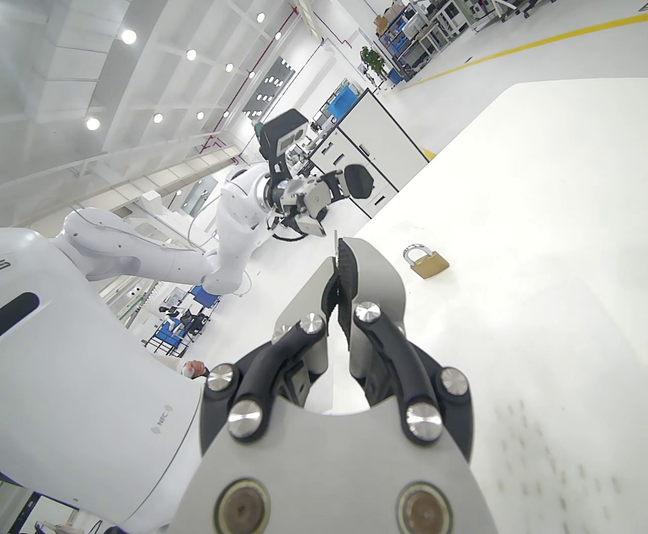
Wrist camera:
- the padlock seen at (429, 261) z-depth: 347 mm
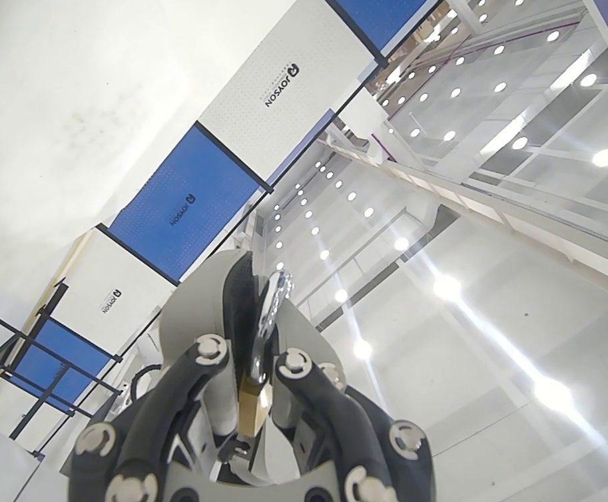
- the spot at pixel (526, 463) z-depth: 6299 mm
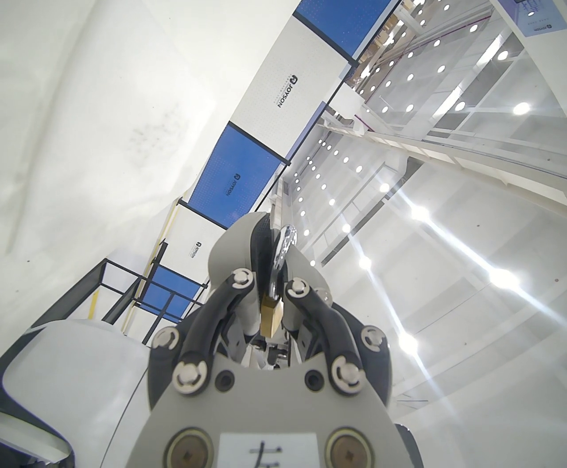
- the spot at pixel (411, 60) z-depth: 11767 mm
